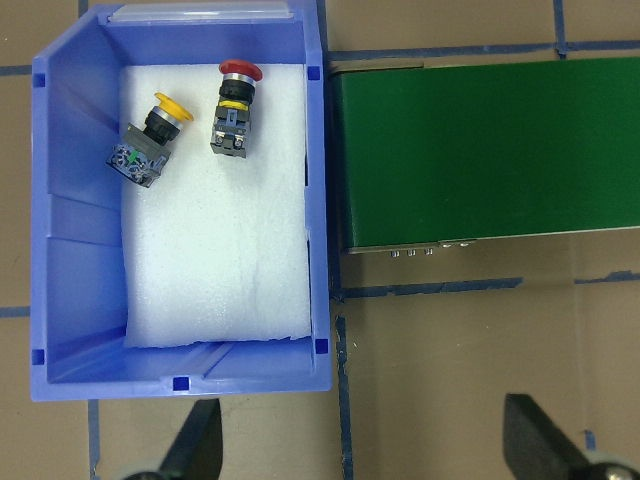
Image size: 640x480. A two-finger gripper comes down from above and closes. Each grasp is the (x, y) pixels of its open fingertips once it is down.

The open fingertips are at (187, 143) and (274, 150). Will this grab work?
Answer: Yes

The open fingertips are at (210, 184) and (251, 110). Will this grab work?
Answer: No

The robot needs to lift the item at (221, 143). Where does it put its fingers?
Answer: [[209, 111], [264, 116]]

